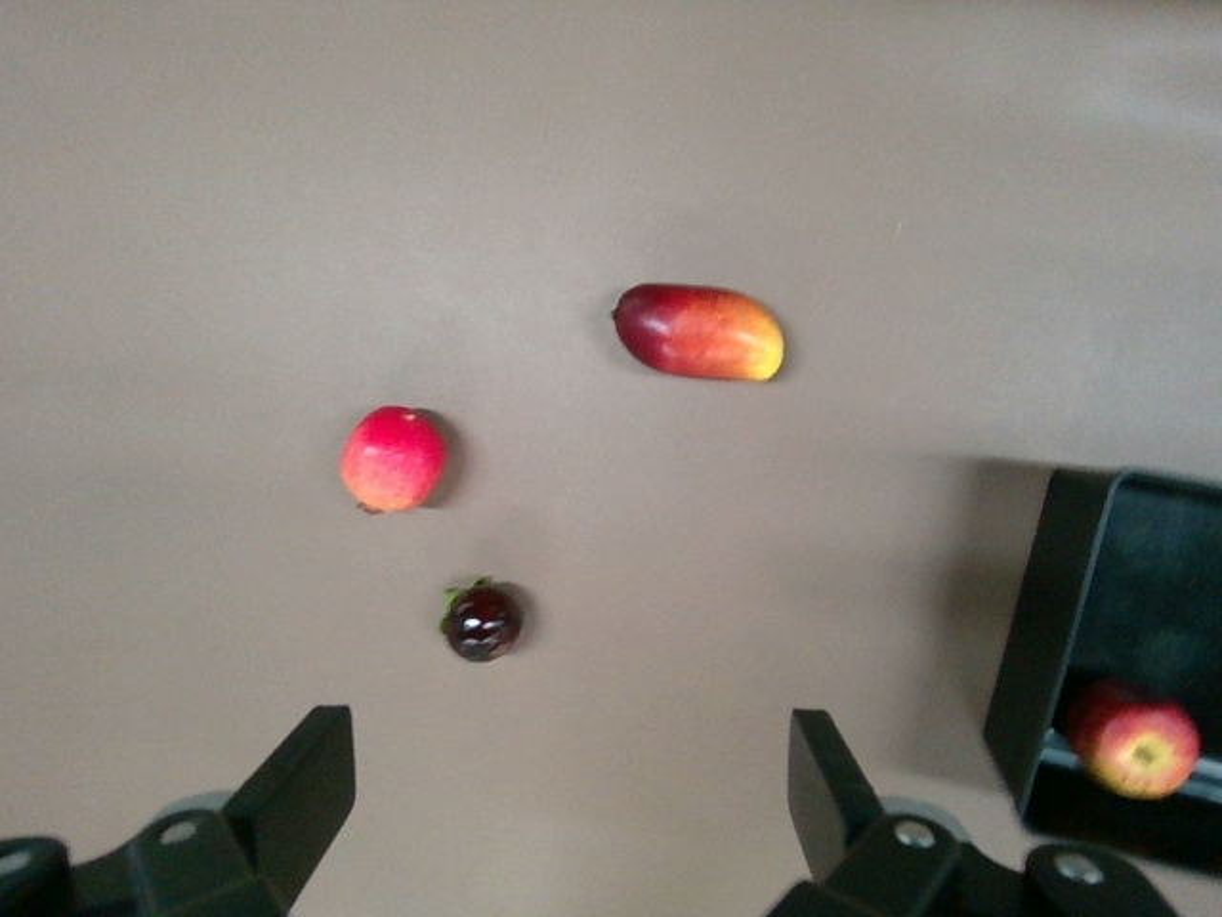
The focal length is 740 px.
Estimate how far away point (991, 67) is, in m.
0.506
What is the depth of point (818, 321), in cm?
54.4
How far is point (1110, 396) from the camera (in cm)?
52.1
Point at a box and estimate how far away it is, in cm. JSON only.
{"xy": [1066, 612], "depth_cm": 45.9}
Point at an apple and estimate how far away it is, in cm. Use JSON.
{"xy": [1140, 744], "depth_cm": 47.5}
